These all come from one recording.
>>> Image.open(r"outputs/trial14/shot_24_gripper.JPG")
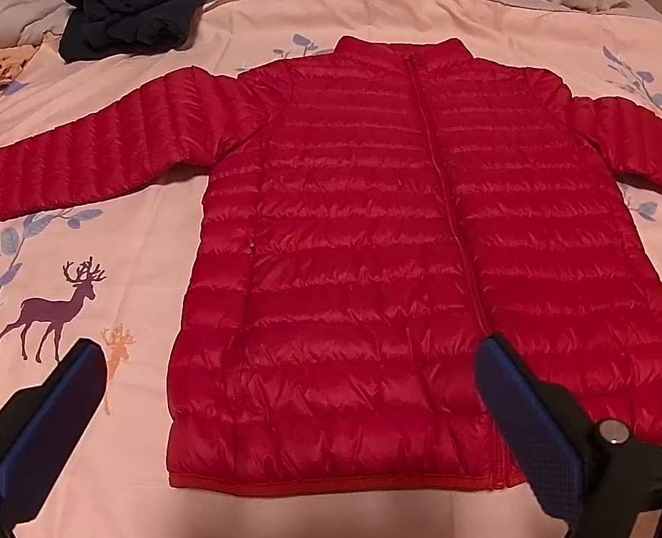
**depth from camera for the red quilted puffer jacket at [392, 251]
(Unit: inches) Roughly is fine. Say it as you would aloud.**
Thirteen inches.

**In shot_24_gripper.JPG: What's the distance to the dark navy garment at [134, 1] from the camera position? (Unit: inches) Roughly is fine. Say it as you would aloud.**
Twenty-three inches.

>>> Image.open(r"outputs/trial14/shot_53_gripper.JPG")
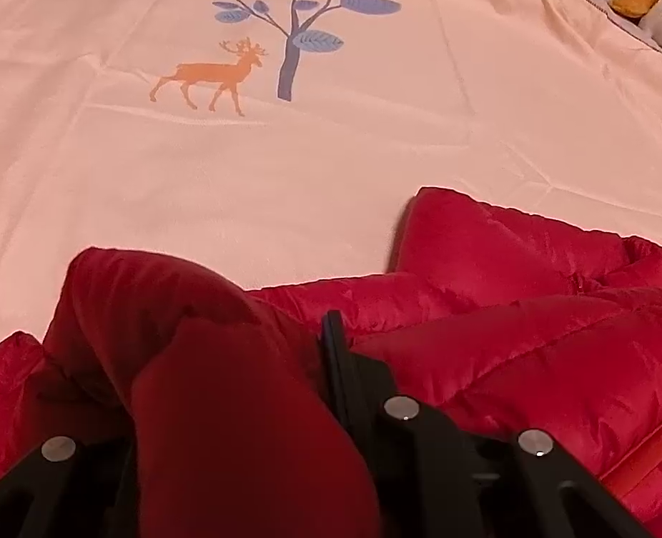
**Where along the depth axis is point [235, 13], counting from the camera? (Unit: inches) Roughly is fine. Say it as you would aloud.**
Eleven inches.

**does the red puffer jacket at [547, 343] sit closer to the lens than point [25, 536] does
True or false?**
False.

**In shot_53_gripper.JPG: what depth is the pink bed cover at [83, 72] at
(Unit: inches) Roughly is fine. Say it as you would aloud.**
Eight inches.

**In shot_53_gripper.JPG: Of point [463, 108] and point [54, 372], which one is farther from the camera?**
Point [463, 108].

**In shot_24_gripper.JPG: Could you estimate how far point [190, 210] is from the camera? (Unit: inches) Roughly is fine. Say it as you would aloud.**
Sixteen inches.

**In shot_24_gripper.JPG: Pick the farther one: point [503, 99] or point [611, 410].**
Point [503, 99].

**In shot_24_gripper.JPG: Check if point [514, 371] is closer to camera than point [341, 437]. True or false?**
True.

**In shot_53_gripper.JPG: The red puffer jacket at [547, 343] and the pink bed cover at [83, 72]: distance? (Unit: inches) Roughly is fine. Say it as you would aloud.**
Eleven inches.

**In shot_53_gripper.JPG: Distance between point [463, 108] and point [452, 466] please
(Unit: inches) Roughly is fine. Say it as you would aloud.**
Eleven inches.

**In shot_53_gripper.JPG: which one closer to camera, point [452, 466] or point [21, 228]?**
Point [452, 466].

